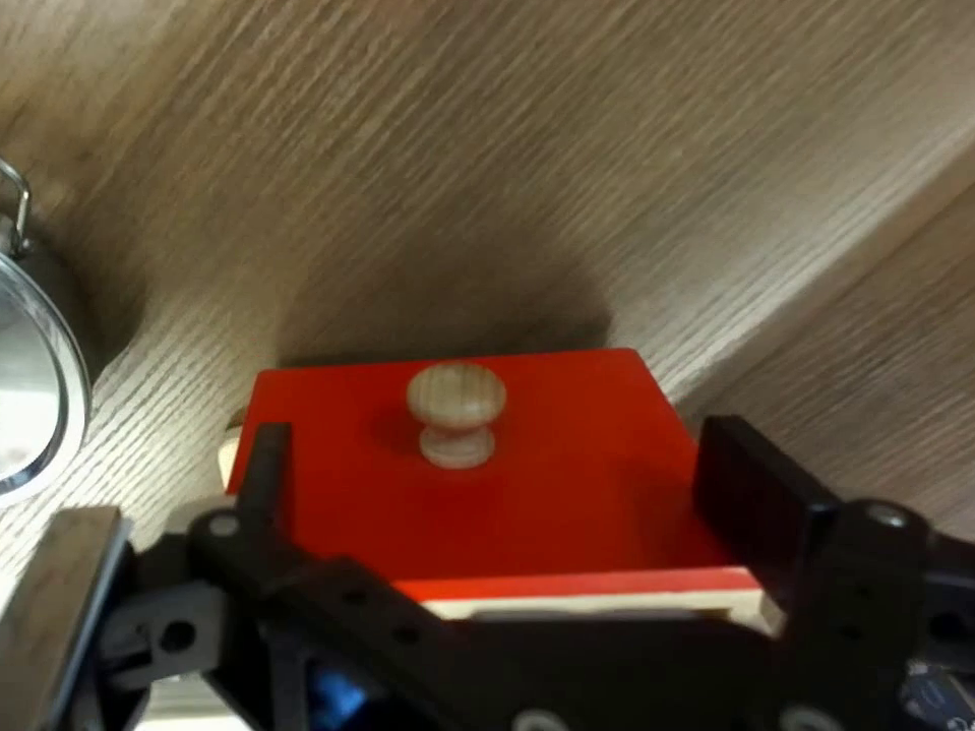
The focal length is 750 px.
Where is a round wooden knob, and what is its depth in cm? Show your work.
Pixel: (456, 393)
Edges: (456, 362), (456, 468)
Apparent span = 468 − 362 = 106 px
Real span ≈ 2.8 cm
Distance from the camera = focal length × real span ÷ apparent span = 750 × 2.8 ÷ 106 = 19.8 cm
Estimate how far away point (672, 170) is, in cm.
21.0
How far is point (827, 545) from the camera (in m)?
0.105
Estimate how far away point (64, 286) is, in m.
0.225
